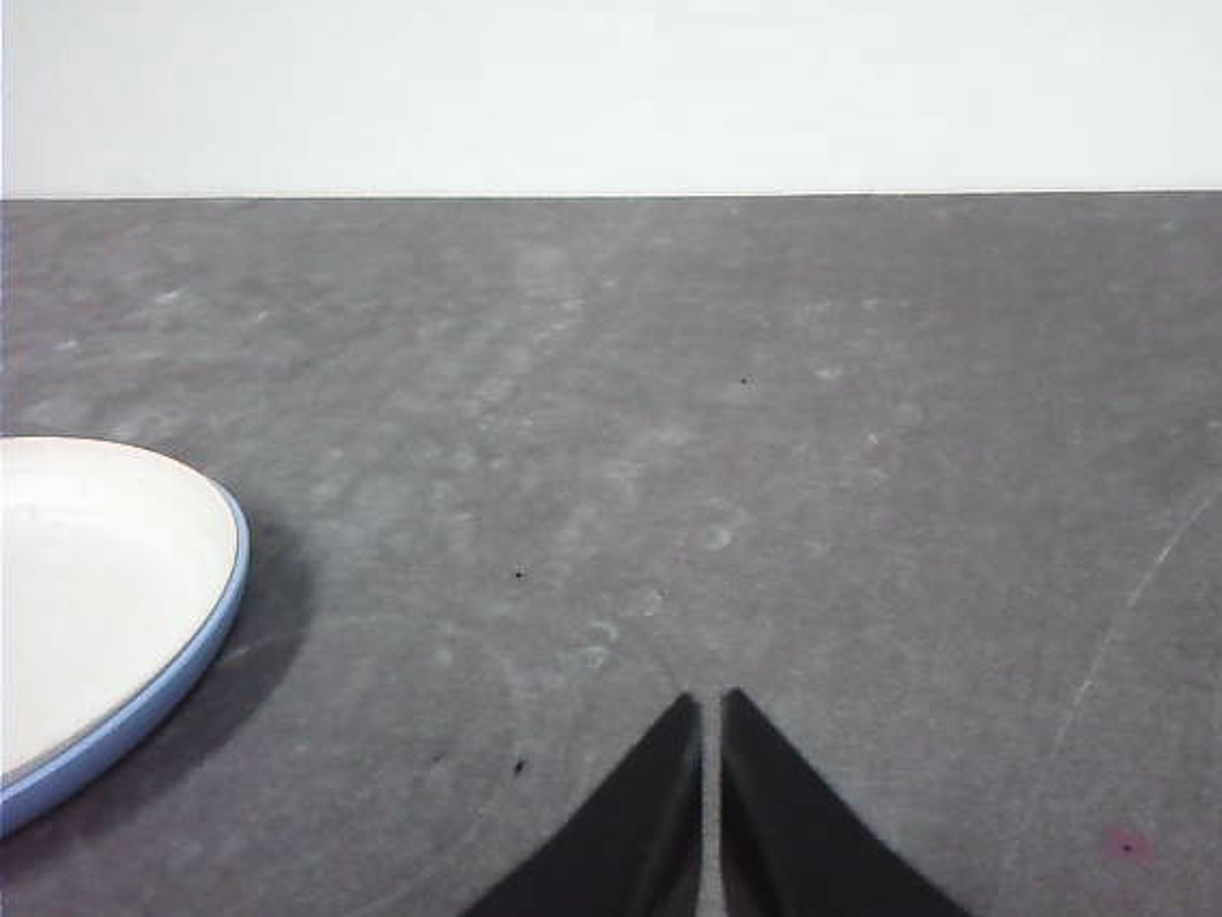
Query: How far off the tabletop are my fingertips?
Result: about 0.120 meters
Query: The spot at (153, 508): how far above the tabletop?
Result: about 0.021 meters
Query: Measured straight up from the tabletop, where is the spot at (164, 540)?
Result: about 0.016 meters
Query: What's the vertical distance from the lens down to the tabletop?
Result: about 0.212 meters
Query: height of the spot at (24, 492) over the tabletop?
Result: about 0.020 meters
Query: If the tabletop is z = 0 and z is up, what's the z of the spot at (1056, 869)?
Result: about 0.000 meters
